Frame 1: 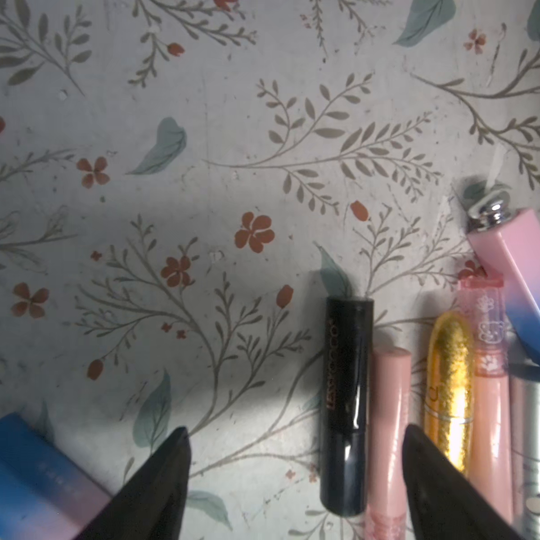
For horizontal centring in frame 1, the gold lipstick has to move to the left.
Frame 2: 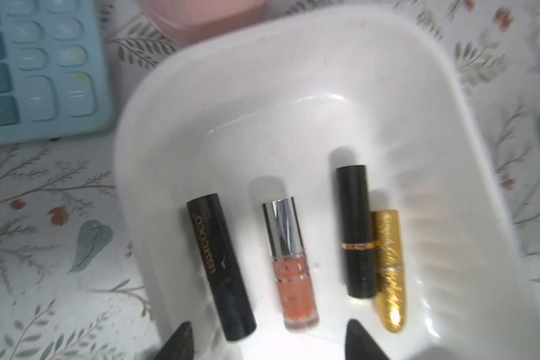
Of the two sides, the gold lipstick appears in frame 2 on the right.
